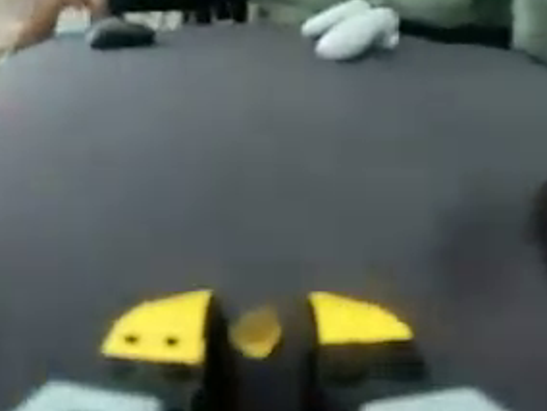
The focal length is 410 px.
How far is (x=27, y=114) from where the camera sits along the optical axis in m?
0.281

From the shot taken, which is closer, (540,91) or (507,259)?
(507,259)

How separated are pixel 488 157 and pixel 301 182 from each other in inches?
4.73

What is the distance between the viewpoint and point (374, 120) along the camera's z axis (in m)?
0.274

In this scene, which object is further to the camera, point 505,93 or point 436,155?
point 505,93

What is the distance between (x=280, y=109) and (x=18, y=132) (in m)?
0.198

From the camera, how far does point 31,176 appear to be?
0.201 m

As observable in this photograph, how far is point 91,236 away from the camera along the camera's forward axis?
16.3cm

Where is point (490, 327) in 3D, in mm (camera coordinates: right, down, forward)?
(73, 46, 121)

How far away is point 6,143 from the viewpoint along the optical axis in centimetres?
23.4

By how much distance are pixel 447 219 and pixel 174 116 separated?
0.196 meters

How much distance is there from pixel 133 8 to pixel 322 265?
1.732 metres

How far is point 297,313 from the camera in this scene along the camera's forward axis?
134mm

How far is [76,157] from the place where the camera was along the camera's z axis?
0.735 ft

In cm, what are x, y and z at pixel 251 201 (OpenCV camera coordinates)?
(-1.0, -0.2, 19.0)

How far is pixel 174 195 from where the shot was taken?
0.193 metres

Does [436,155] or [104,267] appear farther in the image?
[436,155]

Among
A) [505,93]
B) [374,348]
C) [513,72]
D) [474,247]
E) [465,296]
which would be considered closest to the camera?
[374,348]

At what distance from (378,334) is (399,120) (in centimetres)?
21.4

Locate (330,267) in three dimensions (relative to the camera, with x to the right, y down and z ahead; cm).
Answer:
(2.1, 2.4, 15.3)

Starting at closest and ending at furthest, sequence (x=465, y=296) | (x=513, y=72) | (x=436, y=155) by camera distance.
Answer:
(x=465, y=296) < (x=436, y=155) < (x=513, y=72)

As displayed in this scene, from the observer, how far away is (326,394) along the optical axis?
0.073m

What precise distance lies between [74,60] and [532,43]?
664 mm
